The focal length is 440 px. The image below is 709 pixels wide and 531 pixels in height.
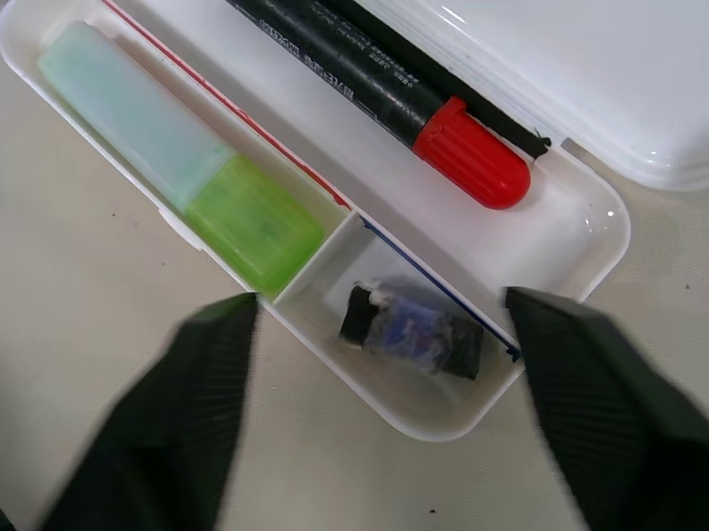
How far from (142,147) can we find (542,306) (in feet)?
0.423

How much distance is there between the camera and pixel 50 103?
15.6 centimetres

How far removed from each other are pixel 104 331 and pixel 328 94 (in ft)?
0.379

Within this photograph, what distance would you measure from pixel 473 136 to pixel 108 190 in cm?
13.1

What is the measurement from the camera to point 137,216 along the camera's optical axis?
159mm

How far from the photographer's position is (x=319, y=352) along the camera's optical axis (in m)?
0.133

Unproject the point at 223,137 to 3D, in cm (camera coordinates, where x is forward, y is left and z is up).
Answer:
(15.1, 4.4, 4.4)

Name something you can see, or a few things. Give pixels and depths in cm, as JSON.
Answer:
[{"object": "small block", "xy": [412, 331], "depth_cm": 12.2}]

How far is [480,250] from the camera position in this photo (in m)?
0.137

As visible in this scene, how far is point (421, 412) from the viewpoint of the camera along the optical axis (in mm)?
130

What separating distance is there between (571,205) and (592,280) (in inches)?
0.93

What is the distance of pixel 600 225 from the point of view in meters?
0.130

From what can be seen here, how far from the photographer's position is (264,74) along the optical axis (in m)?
0.154

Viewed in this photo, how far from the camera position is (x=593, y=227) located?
13.0cm

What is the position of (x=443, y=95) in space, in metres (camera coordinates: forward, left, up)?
(0.128, -0.028, 0.050)
